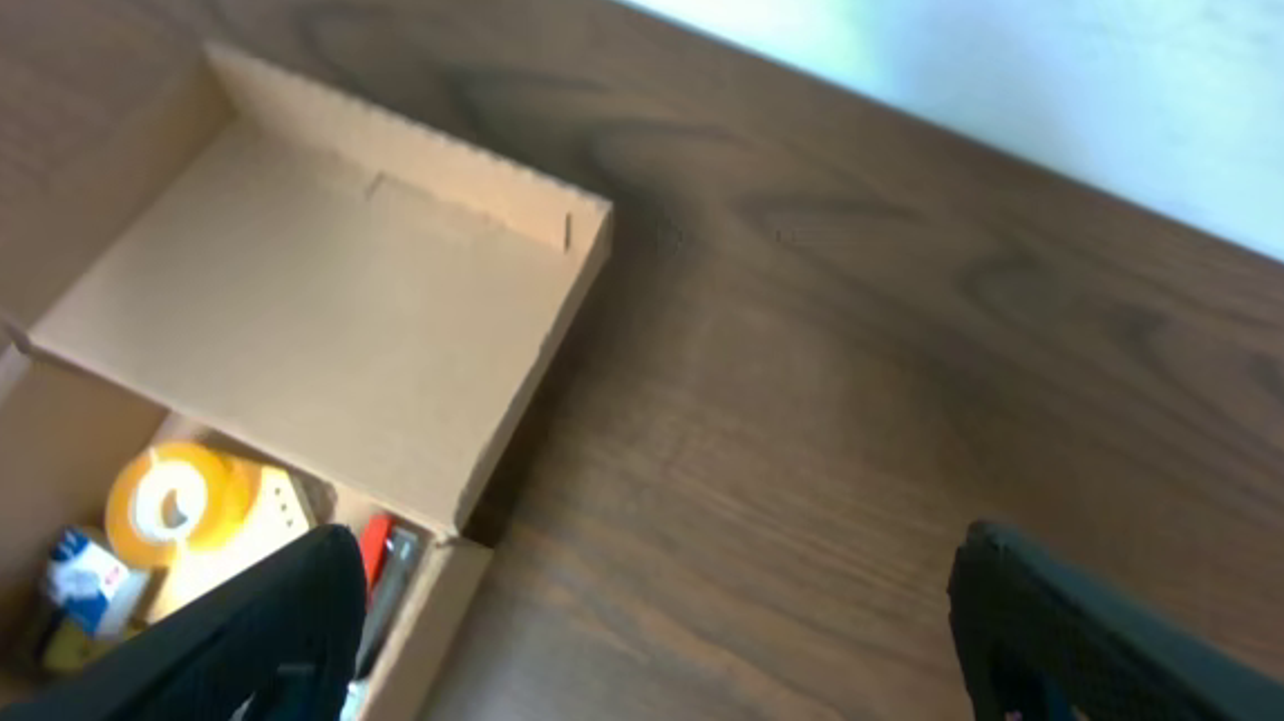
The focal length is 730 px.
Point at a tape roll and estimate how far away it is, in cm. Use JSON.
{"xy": [180, 495], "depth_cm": 33.2}
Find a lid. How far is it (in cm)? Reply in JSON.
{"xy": [300, 265], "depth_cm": 31.0}
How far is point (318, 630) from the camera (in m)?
0.084
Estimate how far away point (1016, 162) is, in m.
0.448
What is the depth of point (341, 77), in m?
0.449
